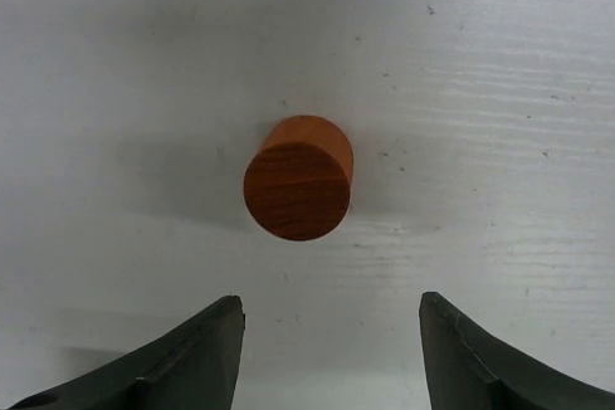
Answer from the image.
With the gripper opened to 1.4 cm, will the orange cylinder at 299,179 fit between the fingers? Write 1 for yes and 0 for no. 0
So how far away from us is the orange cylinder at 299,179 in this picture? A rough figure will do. About 13 cm
